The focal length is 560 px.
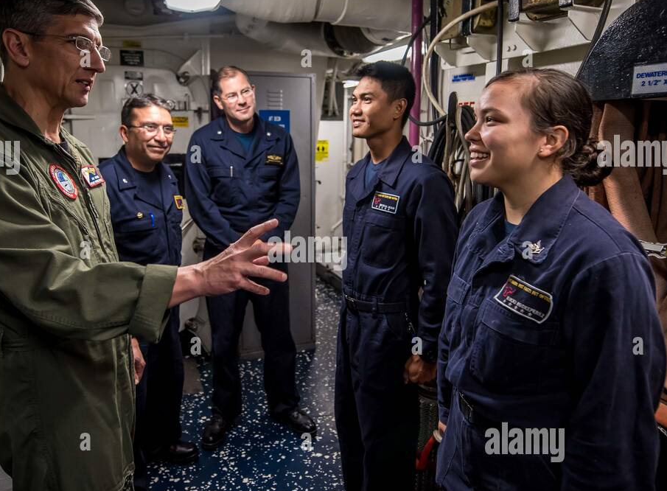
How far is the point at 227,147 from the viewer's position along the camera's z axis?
3.78 metres

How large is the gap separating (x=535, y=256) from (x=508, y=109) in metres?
0.43

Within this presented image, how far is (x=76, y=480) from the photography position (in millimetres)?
1470

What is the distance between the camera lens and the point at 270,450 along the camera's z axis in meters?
3.40

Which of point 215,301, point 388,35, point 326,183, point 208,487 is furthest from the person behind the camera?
point 326,183

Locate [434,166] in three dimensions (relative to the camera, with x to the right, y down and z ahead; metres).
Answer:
(0.42, -0.33, 2.37)

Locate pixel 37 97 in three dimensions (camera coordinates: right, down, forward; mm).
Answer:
(-867, -431, 1628)

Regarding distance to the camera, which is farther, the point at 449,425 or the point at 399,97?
the point at 399,97

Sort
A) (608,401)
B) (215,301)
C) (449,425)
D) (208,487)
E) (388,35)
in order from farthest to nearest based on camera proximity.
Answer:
(388,35), (215,301), (208,487), (449,425), (608,401)

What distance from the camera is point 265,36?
470 centimetres

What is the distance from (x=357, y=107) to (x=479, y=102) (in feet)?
3.07

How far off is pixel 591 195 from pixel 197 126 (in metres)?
3.48

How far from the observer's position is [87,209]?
5.62 ft

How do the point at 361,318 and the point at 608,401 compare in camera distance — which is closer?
the point at 608,401

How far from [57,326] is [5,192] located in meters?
0.35

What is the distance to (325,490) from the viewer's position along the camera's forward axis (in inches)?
117

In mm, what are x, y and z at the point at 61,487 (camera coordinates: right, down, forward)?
(-749, 666, 1457)

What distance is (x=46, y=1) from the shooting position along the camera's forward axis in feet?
5.19

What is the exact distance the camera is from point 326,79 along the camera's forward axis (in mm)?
6946

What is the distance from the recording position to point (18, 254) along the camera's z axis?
50.5 inches

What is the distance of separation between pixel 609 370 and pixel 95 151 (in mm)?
3992

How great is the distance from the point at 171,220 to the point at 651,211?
7.97ft

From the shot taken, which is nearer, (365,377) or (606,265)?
(606,265)
